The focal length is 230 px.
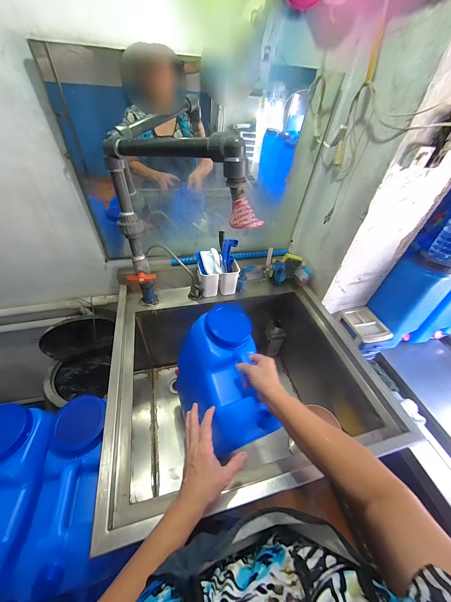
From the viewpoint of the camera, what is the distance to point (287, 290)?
992mm

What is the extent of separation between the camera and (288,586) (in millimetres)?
211

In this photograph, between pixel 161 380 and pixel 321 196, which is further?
pixel 161 380

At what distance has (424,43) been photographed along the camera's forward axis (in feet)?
1.475

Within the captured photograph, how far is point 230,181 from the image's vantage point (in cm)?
42.3

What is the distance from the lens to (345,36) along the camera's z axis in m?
0.575

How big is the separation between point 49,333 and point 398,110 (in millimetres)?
1205

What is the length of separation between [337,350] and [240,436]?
43.8 cm

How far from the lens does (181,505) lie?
0.355 m

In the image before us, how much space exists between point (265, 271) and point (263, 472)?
24.01 inches

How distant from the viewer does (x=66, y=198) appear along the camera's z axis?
679mm

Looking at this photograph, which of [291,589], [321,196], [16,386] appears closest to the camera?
[291,589]

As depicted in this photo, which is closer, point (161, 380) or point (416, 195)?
point (416, 195)

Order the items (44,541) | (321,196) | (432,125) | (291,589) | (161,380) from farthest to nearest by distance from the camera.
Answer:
(161,380), (321,196), (432,125), (44,541), (291,589)

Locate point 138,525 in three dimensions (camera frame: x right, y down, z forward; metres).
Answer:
(-0.157, 0.403, 0.406)

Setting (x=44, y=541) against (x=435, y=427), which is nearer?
(x=44, y=541)

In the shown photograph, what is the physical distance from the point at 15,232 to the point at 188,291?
0.585 metres

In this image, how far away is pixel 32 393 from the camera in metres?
1.335

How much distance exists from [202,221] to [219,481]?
33.74 inches

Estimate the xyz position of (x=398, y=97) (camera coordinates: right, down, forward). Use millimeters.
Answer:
(393, -463, 515)

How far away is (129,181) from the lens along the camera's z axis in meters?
0.731

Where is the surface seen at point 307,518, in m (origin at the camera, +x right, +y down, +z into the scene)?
(0.091, 0.241, 0.251)

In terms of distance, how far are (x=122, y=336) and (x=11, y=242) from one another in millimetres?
499
